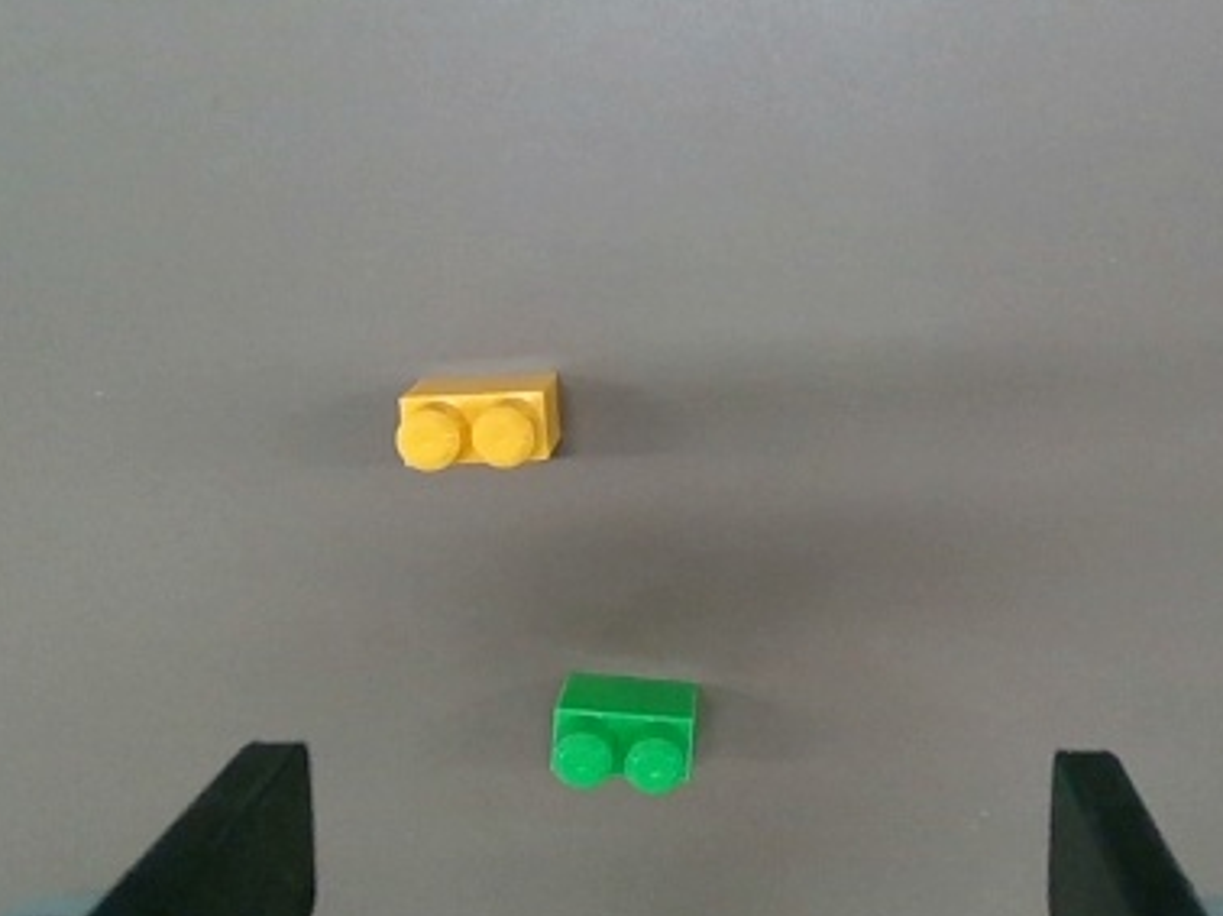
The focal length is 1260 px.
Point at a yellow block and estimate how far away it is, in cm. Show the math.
Pixel: (457, 419)
Endpoints: (398, 425), (557, 419)
Span in pixels = sqrt((557 - 398)**2 + (425 - 419)**2) = 159 px
Real span ~ 6.6 cm
Depth = focal length * real span / span in pixels = 1260 * 6.6 / 159 = 52.3 cm
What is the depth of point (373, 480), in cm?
58.2
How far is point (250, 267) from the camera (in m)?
0.564
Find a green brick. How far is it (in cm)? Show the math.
Pixel: (632, 726)
Endpoints: (553, 728), (692, 739)
Span in pixels = sqrt((692 - 553)**2 + (739 - 728)**2) = 139 px
Real span ~ 6.2 cm
Depth = focal length * real span / span in pixels = 1260 * 6.2 / 139 = 56.2 cm
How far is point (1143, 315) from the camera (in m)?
0.578
